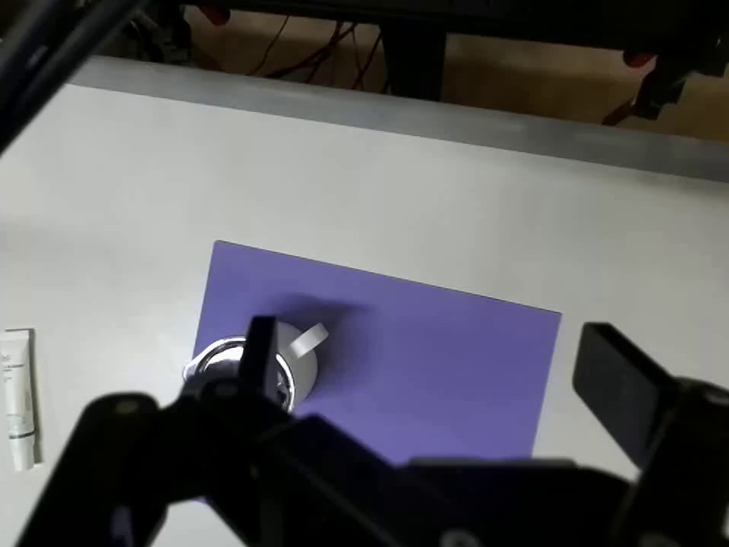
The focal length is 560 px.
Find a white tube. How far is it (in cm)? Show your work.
Position in the image: (17, 399)
Opposite edges: (14, 330), (19, 470)
Size in pixels = sqrt((19 - 14)**2 + (470 - 330)**2) = 140 px
Real size ~ 14.2 cm
Distance from the camera = focal length * real size / size in pixels = 560 * 14.2 / 140 = 56.8 cm
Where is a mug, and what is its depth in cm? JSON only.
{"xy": [307, 372], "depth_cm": 48.0}
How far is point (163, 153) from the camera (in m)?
0.544
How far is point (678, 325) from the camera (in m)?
0.475
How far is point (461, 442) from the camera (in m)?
0.506
